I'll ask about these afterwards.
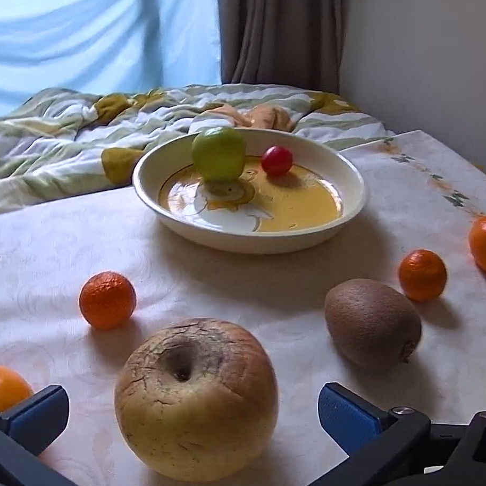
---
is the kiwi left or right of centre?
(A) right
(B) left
A
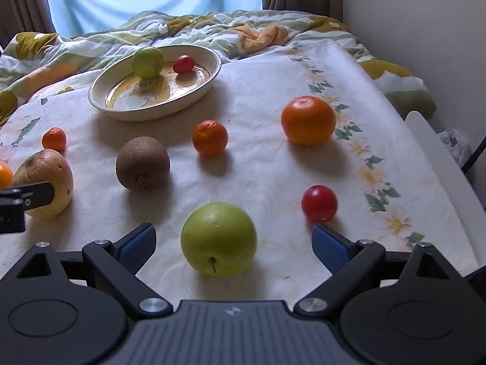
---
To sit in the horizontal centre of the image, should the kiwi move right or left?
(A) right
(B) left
A
